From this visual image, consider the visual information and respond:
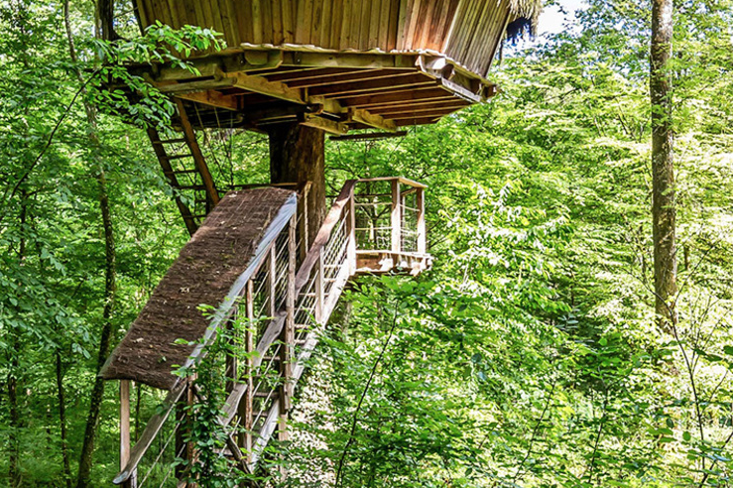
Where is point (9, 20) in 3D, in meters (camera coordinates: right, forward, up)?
(-4.01, 7.21, 2.51)

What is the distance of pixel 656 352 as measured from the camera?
4.48 m

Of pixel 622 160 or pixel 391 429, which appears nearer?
pixel 391 429

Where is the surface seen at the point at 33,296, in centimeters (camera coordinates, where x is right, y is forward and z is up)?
(-272, 545, -42)

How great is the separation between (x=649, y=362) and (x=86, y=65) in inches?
171

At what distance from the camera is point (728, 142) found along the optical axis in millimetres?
13346

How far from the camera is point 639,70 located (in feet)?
44.6

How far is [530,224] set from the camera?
852 centimetres

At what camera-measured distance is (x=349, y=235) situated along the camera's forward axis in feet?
27.4

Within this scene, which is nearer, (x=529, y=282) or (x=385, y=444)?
(x=385, y=444)

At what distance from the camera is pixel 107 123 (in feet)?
26.6

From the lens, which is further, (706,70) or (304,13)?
(706,70)

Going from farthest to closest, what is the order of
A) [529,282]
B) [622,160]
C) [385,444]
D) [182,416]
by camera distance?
[622,160] → [529,282] → [182,416] → [385,444]

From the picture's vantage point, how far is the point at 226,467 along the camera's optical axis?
415 centimetres

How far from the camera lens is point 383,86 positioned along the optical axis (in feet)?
22.3

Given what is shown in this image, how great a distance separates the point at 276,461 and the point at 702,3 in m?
16.5

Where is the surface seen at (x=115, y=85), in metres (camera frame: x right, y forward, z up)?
(-2.62, 6.86, 1.65)

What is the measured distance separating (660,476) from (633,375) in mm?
819

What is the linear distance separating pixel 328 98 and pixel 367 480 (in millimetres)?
4312

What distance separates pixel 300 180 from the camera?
24.5ft

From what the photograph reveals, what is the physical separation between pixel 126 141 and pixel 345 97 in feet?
9.86

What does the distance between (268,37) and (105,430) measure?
7.63 m

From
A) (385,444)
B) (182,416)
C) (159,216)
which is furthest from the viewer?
(159,216)
